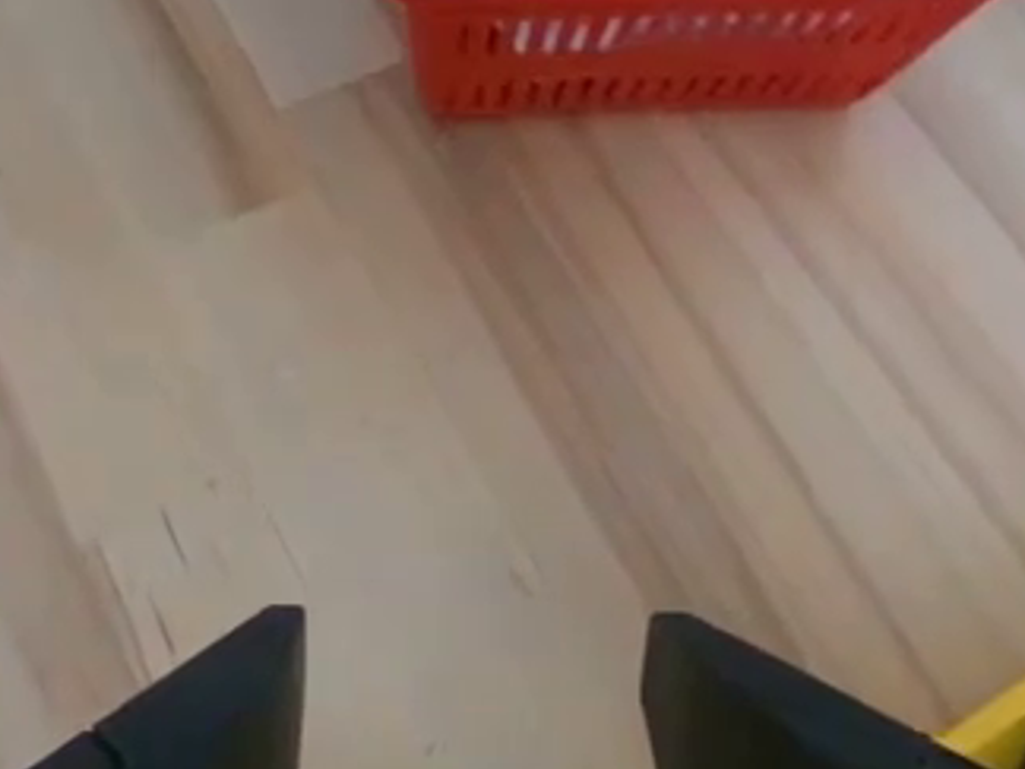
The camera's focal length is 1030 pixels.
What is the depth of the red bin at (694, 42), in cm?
24.0
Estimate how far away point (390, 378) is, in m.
0.25
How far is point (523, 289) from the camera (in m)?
0.26
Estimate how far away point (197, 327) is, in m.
0.26
